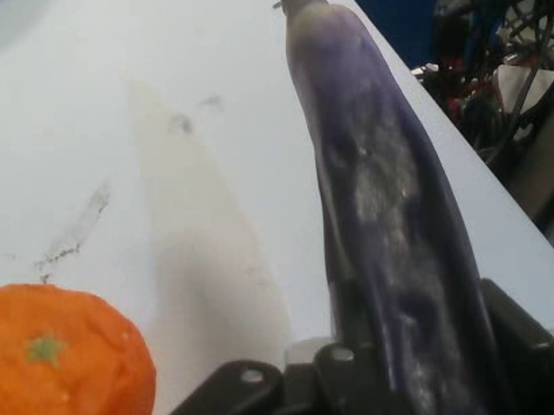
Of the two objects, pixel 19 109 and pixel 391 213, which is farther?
pixel 19 109

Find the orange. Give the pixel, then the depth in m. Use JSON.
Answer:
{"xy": [38, 410], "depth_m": 0.198}

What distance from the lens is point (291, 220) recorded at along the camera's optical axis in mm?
322

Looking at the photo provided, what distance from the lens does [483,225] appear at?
345 mm

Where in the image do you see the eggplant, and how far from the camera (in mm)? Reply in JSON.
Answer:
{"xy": [383, 204], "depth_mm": 181}

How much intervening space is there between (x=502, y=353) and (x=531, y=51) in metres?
0.697

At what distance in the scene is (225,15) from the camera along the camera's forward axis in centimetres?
39.8

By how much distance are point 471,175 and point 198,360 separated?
159 millimetres

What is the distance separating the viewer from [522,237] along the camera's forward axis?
1.137 feet

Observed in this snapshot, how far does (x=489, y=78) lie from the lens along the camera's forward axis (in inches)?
30.54

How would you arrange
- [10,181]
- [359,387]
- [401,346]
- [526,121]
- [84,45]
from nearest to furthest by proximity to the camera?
[359,387]
[401,346]
[10,181]
[84,45]
[526,121]

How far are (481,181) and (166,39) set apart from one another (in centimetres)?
15.7

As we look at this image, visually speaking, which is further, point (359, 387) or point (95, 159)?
point (95, 159)

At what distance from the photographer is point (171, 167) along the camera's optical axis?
325 mm

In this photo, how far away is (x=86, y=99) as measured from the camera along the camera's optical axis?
338 millimetres

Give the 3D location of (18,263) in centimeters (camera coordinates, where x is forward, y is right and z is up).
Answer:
(27.9, -8.8, -1.9)

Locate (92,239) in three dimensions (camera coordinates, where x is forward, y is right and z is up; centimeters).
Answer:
(29.3, -6.6, -1.1)

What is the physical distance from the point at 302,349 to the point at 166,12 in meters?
0.266

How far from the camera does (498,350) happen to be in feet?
0.535
